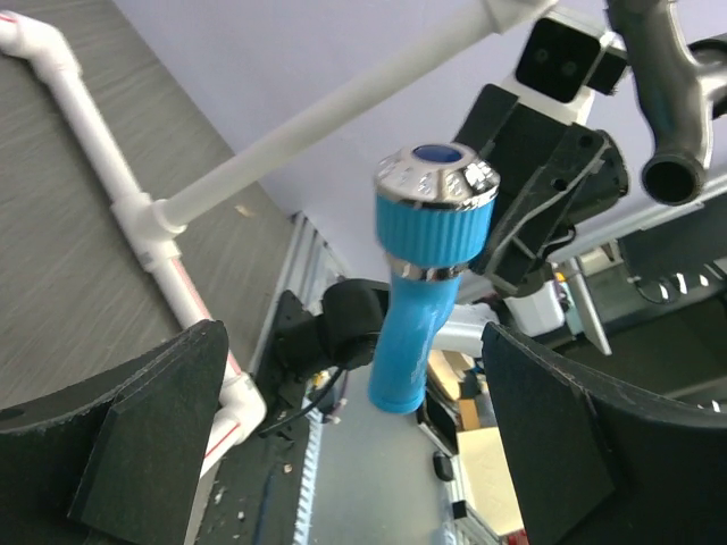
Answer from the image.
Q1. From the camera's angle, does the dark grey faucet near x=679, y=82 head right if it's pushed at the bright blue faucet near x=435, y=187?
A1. no

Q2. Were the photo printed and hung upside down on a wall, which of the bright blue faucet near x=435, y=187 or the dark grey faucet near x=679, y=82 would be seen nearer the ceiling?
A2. the bright blue faucet

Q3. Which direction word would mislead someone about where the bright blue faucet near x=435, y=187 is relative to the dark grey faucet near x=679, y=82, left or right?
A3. right

